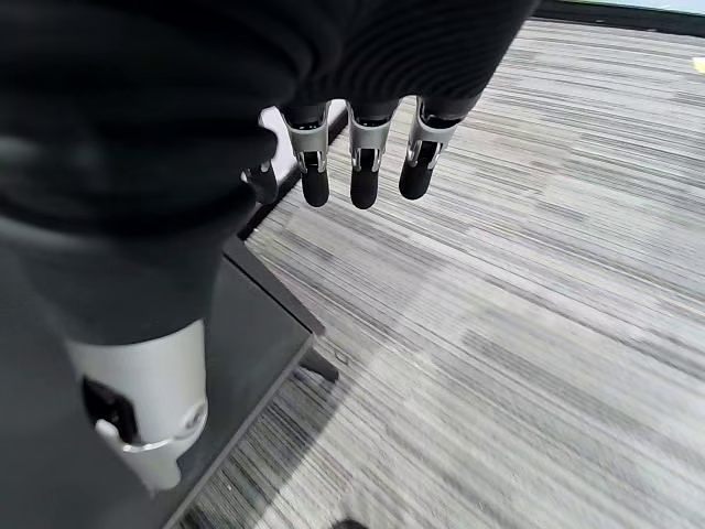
**For this photo, is the surface at 541,50 or the surface at 557,351 closer to the camera?**
the surface at 557,351

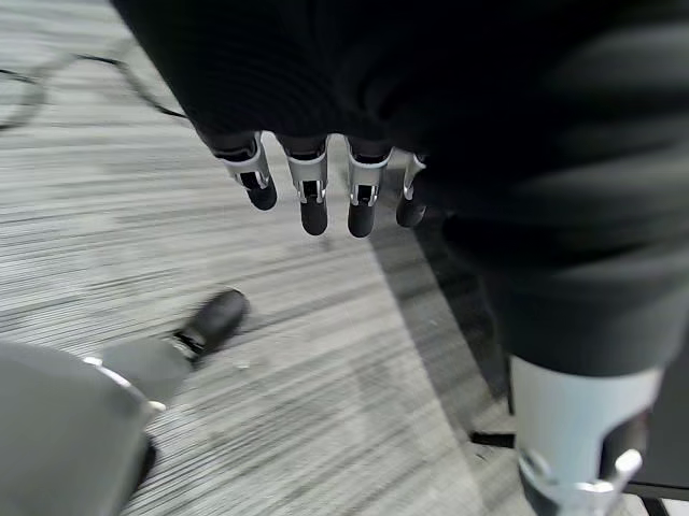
**For this photo, is the surface at 180,461 or the surface at 350,127 closer to the camera?**
the surface at 350,127

